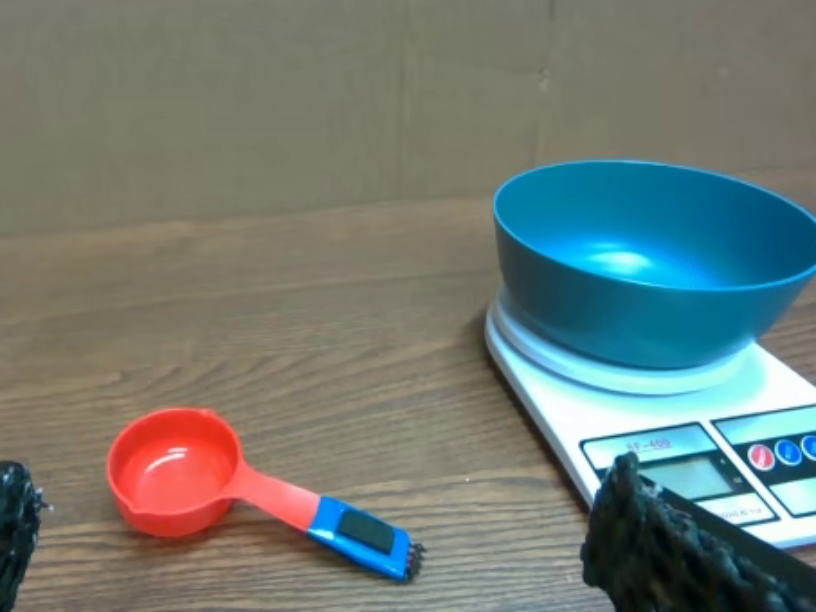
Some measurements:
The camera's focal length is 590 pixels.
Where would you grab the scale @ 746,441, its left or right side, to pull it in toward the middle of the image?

left

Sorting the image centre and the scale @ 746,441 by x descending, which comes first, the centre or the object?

the object

